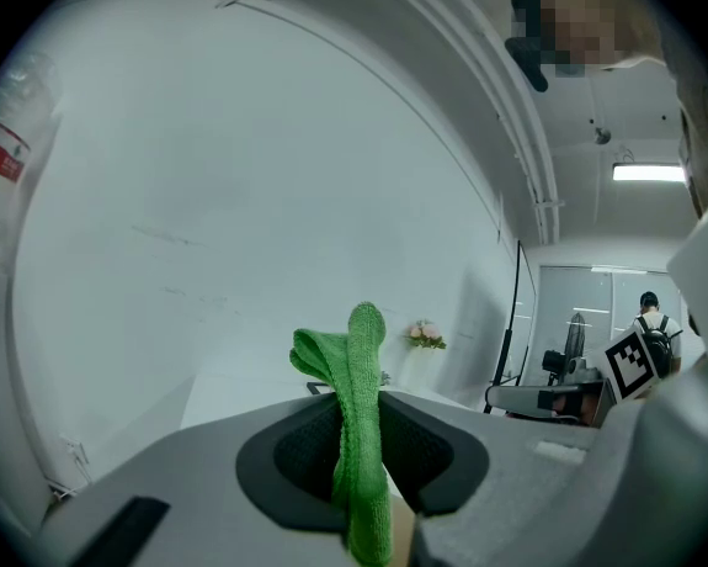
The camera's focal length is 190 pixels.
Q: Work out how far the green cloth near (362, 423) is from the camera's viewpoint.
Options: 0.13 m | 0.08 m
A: 0.08 m
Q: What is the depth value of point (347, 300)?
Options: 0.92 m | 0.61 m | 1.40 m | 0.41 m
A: 0.61 m
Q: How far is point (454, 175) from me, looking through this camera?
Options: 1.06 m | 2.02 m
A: 1.06 m
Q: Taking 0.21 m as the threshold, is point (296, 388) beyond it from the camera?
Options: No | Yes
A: Yes
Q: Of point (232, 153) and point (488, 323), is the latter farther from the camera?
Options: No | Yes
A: Yes
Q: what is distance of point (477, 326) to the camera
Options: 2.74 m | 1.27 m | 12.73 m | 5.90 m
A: 1.27 m
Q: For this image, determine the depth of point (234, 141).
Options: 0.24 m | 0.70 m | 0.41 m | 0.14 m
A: 0.41 m
